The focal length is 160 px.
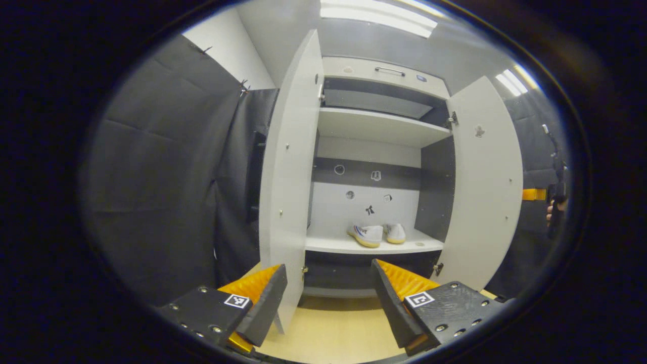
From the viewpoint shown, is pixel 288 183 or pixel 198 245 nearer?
pixel 288 183

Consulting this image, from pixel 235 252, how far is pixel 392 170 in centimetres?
117.5

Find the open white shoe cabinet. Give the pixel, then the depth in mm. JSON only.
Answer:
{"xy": [384, 126], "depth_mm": 535}

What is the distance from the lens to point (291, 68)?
0.178m

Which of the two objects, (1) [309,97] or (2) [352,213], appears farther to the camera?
(2) [352,213]

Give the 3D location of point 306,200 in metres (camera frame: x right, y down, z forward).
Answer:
(-0.044, 0.043, 0.396)

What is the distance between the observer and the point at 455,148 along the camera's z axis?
1.390 feet

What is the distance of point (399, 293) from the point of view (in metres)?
0.074

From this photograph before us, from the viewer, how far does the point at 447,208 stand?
0.468 metres

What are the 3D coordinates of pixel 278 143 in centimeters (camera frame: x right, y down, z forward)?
(-5.4, -5.5, 17.9)

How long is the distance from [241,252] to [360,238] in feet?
2.970

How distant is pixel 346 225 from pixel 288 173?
58.5cm

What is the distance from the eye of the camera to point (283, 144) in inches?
7.69

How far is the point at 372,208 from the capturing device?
0.734 metres

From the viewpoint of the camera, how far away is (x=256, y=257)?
941 mm

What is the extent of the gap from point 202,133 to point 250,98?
1.697 ft

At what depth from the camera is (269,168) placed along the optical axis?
17.6 cm

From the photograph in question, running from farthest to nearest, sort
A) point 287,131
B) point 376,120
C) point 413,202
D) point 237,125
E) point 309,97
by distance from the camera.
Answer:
point 237,125, point 413,202, point 376,120, point 309,97, point 287,131
